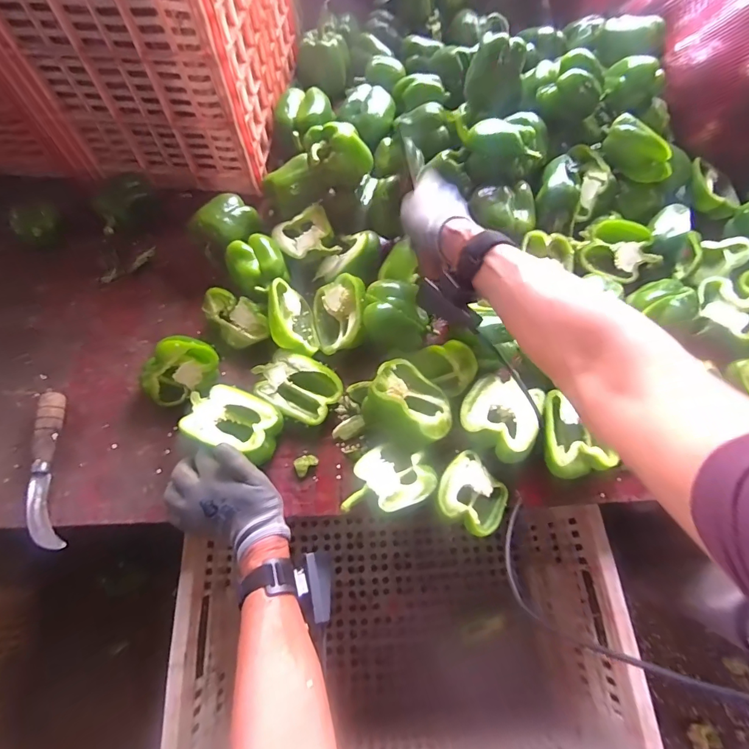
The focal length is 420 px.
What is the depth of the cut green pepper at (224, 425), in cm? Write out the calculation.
Edge pixels: (181, 417), (274, 452)
Physical size across the view ~ 12.0 cm
Apparent size = sqrt((274 - 181)**2 + (452 - 417)**2) = 99 px
Distance = focal length * physical size / apparent size = 420 * 12.0 / 99 = 50.9 cm
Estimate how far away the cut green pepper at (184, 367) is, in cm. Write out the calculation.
Edge pixels: (140, 372), (219, 372)
Physical size across the view ~ 9.9 cm
Apparent size = 219 - 140 = 79 px
Distance = focal length * physical size / apparent size = 420 * 9.9 / 79 = 52.6 cm
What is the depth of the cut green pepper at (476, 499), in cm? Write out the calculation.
Edge pixels: (441, 476), (503, 515)
Physical size across the view ~ 8.2 cm
Apparent size = sqrt((503 - 441)**2 + (515 - 476)**2) = 73 px
Distance = focal length * physical size / apparent size = 420 * 8.2 / 73 = 47.2 cm
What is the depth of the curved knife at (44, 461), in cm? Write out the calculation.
Edge pixels: (48, 390), (48, 550)
Physical size across the view ~ 19.2 cm
Apparent size = 550 - 390 = 160 px
Distance = focal length * physical size / apparent size = 420 * 19.2 / 160 = 50.4 cm
